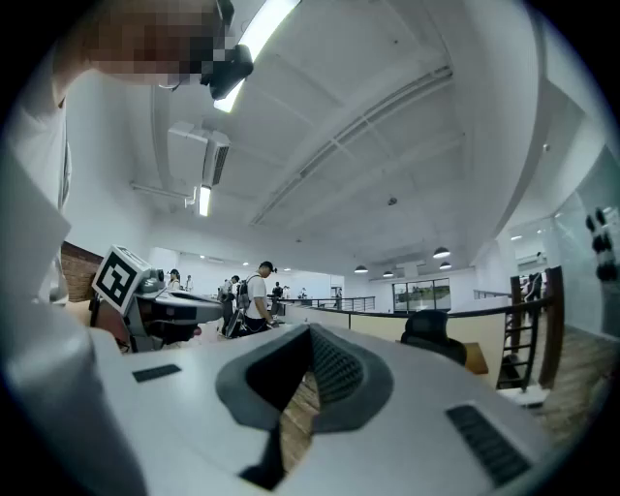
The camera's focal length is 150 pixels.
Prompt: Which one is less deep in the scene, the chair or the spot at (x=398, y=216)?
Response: chair

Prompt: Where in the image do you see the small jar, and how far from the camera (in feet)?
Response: Small jar not found

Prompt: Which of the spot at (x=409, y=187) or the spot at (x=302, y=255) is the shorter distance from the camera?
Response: spot at (x=409, y=187)

